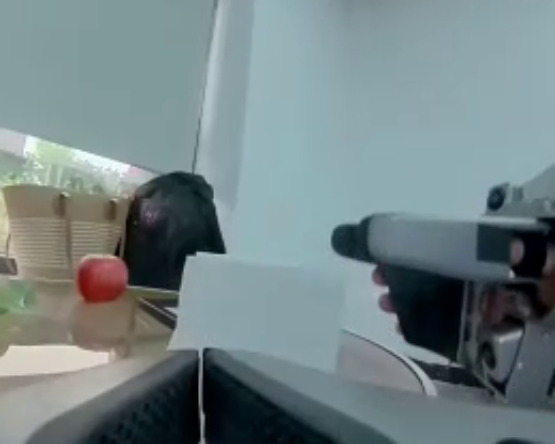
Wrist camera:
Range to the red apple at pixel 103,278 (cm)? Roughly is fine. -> 42cm
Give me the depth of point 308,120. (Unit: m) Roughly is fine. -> 1.52m
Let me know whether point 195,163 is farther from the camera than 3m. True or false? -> false
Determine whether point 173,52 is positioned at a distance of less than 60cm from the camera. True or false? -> false
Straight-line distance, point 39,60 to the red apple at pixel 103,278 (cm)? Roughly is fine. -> 75cm
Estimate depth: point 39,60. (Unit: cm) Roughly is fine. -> 70cm
